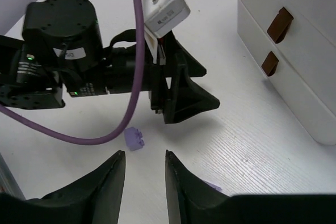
(1) Tell me which way, left or right, the TCP should go for the drawers seen at (307, 77).
(A) right
(B) left
Solution: A
(2) fingertips to the drawers seen at (307, 77), forward component along the tool axis only?
(A) 13.0 cm
(B) 6.3 cm
Solution: A
